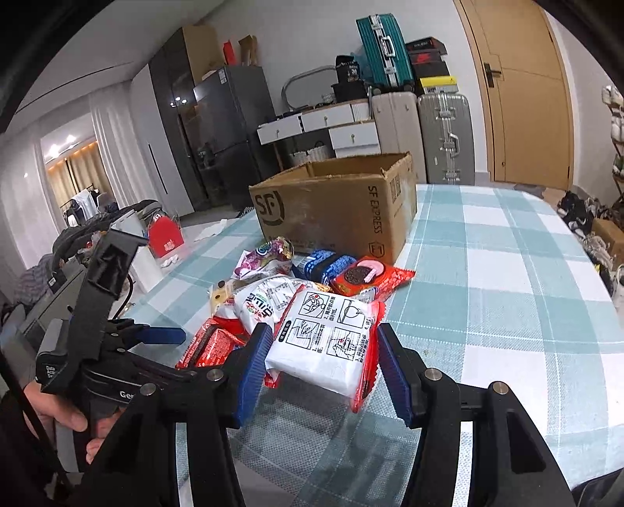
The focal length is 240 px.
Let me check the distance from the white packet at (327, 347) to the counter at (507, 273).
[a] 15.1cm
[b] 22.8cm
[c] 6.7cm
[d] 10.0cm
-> b
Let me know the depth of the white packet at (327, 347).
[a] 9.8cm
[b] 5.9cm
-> a
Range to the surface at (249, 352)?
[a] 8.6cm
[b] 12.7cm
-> a
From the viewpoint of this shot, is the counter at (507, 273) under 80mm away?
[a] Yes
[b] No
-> b
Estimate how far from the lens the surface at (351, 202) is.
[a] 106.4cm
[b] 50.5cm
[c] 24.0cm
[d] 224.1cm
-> c
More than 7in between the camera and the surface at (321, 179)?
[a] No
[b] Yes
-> b
